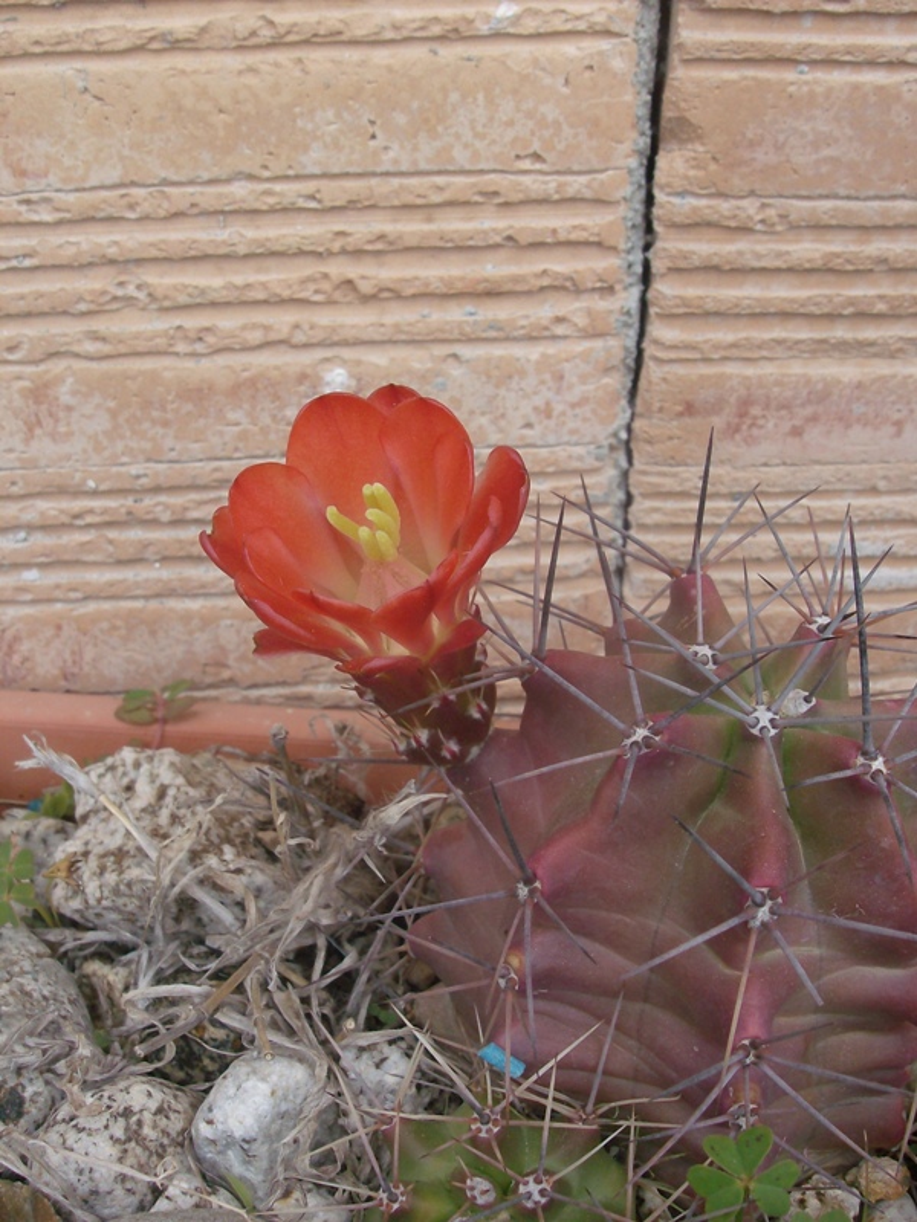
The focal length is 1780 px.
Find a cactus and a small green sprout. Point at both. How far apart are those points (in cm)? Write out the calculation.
Cactus: pixel (499, 1167), depth: about 27.3 cm
Small green sprout: pixel (155, 706), depth: about 41.3 cm
Difference across the image: about 10.0 cm
Depth difference = 41.3 - 27.3 = 14.0 cm
Distance = sqrt(difference across the image^2 + depth difference^2) = sqrt(10.0^2 + 14.0^2) = 17.2 cm
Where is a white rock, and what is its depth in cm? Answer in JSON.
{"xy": [259, 1118], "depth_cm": 28.9}
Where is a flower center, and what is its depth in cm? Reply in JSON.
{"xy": [378, 527], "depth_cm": 27.4}
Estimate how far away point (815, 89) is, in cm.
35.2
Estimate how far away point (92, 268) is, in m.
0.374
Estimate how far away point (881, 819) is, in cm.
26.0
